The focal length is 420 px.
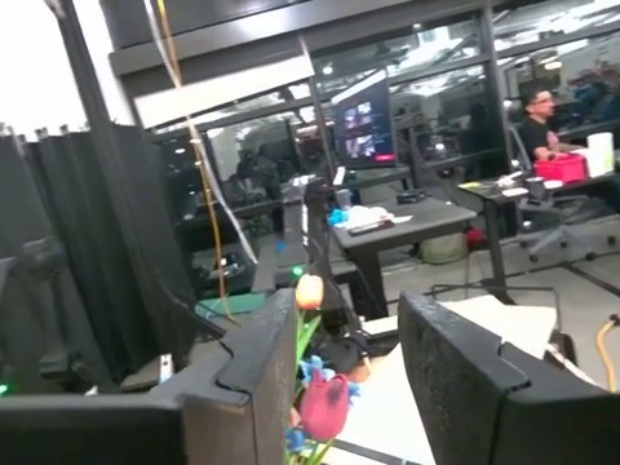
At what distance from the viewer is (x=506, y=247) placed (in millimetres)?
3597

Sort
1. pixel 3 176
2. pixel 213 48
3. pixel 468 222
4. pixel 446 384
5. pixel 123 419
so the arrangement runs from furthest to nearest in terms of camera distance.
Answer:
pixel 213 48 > pixel 3 176 > pixel 468 222 > pixel 446 384 > pixel 123 419

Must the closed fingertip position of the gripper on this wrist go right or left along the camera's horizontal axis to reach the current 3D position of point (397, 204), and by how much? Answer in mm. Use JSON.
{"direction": "right", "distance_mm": 351}

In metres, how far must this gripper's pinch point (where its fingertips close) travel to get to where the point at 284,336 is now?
0.03

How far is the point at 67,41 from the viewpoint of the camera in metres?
0.78

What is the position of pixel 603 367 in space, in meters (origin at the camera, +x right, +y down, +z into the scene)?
(1.350, 0.621, 1.884)

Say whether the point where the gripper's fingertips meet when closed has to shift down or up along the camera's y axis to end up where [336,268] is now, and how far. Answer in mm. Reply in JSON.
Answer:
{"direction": "down", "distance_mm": 98}

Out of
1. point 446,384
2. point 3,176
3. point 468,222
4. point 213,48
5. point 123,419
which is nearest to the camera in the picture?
point 123,419

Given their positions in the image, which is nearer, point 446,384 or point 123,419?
point 123,419

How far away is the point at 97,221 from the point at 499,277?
272.5cm

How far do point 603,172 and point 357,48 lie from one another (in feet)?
7.24

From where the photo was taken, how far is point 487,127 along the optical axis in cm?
374.4

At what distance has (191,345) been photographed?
0.95 metres

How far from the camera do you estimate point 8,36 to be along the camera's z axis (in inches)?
104.90

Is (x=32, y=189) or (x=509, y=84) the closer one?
(x=32, y=189)

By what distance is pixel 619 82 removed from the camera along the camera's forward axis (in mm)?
3490

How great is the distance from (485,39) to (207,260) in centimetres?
308.6

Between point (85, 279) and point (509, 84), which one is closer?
point (85, 279)

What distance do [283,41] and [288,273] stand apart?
321.0 centimetres

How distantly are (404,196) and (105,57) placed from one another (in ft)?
9.59

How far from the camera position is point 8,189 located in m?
2.36

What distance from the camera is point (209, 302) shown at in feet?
12.72

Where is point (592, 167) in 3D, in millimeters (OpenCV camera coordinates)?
(1536, -354, 2235)

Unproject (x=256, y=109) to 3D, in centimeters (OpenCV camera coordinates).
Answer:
(-45.6, -105.2, 356.4)

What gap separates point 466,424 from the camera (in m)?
0.07

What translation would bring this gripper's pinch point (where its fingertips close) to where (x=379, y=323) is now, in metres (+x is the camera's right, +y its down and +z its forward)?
(0.160, 0.208, 0.926)

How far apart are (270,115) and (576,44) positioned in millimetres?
2690
